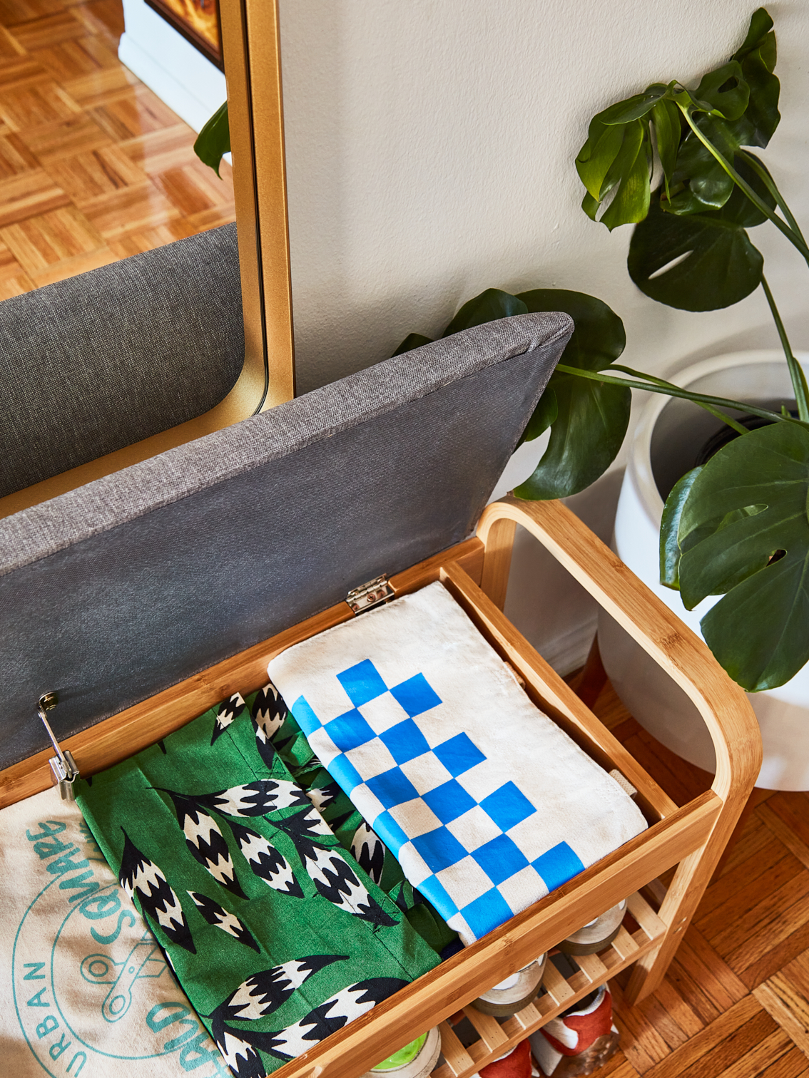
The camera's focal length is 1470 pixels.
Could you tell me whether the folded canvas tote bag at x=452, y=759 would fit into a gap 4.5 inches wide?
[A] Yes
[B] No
B
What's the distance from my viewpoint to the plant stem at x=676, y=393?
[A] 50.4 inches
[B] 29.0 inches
A
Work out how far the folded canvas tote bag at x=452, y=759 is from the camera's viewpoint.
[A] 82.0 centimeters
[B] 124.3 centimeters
B
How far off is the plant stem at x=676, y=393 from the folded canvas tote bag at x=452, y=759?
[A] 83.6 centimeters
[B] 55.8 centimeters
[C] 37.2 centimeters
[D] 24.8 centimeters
C
